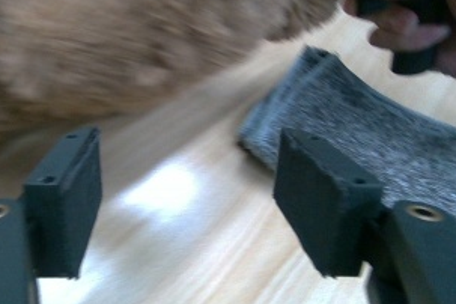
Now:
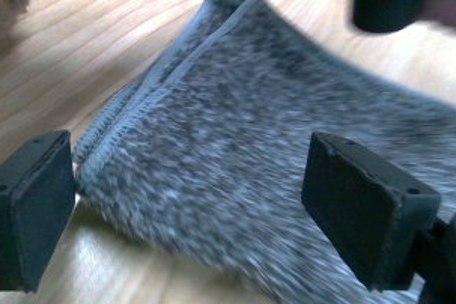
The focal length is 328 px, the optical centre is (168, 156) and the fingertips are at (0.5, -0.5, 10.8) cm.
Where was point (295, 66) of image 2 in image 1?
[357, 99]
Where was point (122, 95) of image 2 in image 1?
[263, 104]
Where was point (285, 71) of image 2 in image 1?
[349, 101]
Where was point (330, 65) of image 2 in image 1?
[379, 100]
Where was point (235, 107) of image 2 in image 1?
[324, 118]
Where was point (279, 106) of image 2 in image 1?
[349, 121]
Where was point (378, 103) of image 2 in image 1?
[412, 125]
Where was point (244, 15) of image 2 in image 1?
[324, 67]
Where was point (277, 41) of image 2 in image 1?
[345, 83]
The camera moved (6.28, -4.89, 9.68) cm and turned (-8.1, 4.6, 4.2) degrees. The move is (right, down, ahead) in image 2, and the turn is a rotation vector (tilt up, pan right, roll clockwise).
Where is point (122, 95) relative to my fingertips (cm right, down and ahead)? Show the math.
In image 1: (263, 104)
Lens distortion: small
Without the rotation = (263, 104) rotated by (8.1, -4.6, -4.2) degrees = (232, 51)
Parallax in x = 232 - 122 = 110 px
Pixels from centre = 232 - 168 = 64 px
Depth = (focal length * move right - pixels from centre * move ahead) / parallax = (328 * 6.28 - 64 * 9.68) / 110 = (2059.84 - 619.52) / 110 = 1440.32 / 110 = 13.1 cm
Right of the camera = (x - centre x) * depth / focal length = (122 - 168) * 13.1 / 328 = -1.8 cm
Down from the camera = (y - centre y) * depth / focal length = (95 - 156) * 13.1 / 328 = -2.4 cm
Offset = (right, down, depth) - fingertips = (-1.8, -2.4, 13.1) - (0.5, -0.5, 10.8) = (-2.3, -1.9, 2.3) cm
Would closing now pinch that exact spot? no
